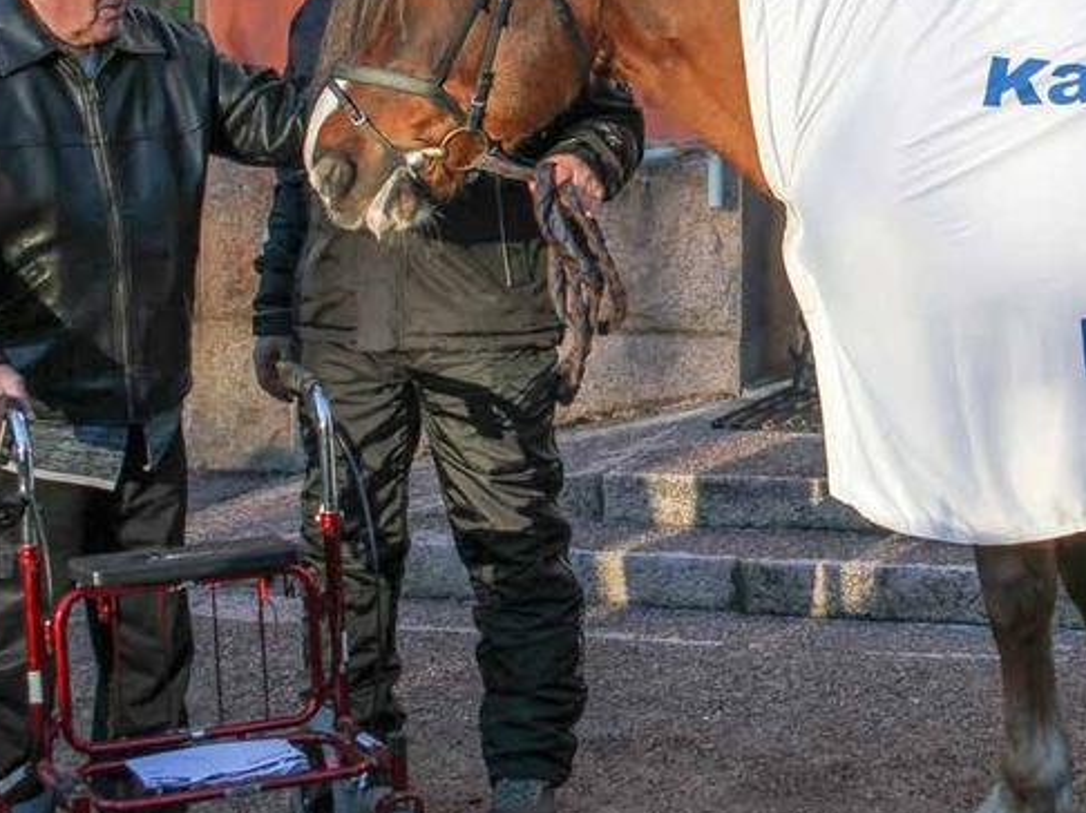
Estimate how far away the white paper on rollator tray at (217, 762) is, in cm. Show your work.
Edges: (131, 774), (305, 754)
Real size: about 29.1 cm
Size in pixels = sqrt((305 - 131)^2 + (774 - 754)^2) = 175 px
Focal length: about 2480 px
Distance = focal length * real size / size in pixels = 2480 * 29.1 / 175 = 412.4 cm
